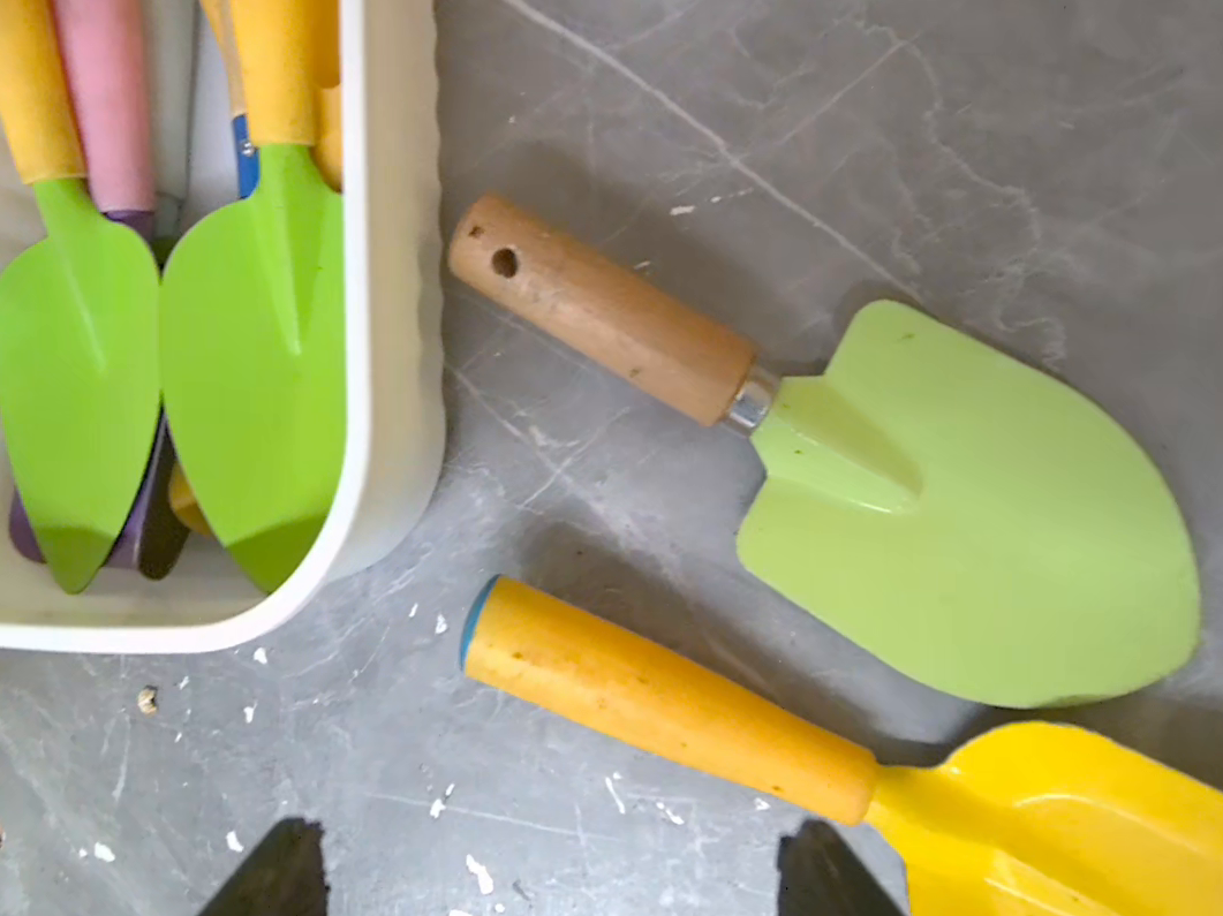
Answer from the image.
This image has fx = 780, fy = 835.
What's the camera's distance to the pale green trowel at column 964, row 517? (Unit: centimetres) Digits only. 19.1
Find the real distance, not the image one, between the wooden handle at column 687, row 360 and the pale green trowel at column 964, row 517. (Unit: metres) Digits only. 0.077
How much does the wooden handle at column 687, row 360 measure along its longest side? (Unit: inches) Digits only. 3.1
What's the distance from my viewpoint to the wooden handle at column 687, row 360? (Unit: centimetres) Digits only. 19.2
